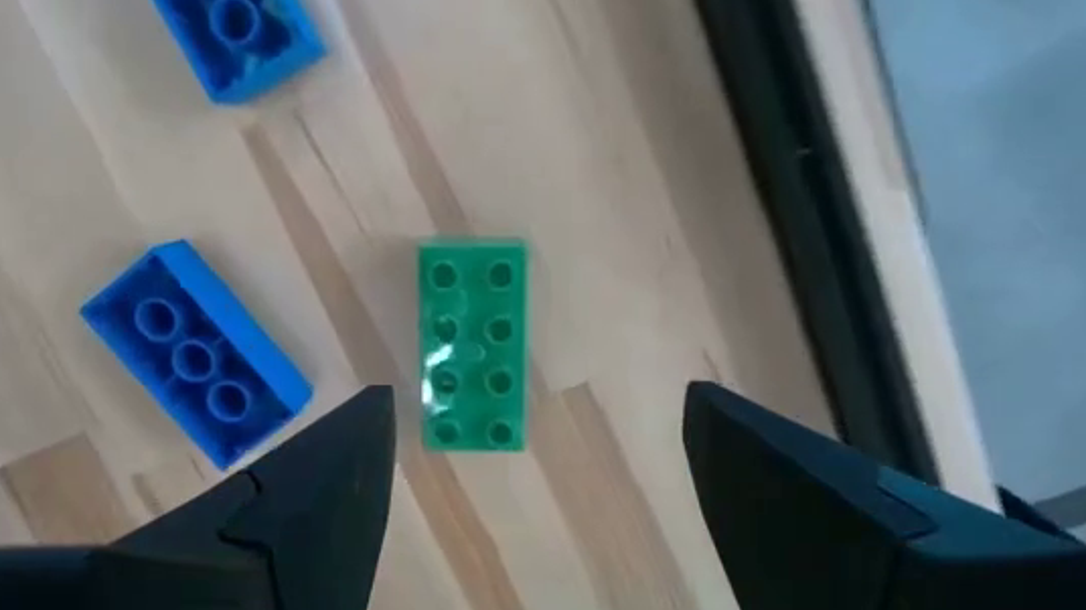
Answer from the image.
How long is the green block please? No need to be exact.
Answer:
6 centimetres.
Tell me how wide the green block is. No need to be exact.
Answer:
3 centimetres.
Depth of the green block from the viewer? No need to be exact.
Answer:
19 centimetres.
